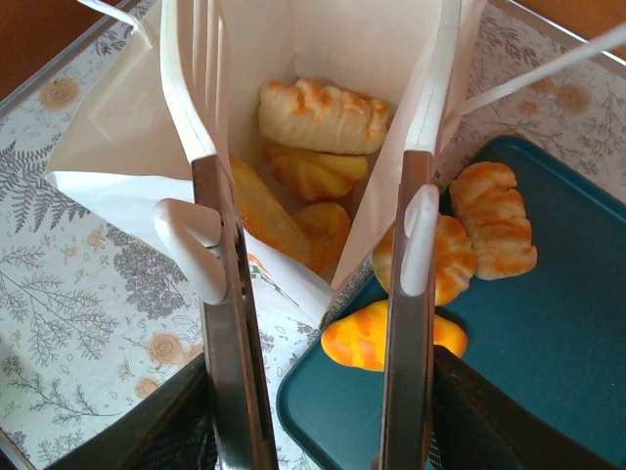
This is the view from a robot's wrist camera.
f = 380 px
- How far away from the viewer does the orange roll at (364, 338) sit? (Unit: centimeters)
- 32.2 cm
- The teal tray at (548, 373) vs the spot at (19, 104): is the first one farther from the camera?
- no
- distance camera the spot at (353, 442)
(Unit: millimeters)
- 333 mm
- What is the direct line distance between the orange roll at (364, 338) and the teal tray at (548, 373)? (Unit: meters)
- 0.176 m
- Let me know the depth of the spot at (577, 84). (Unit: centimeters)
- 43.6 cm
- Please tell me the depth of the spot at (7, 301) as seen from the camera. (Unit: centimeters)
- 38.2 cm
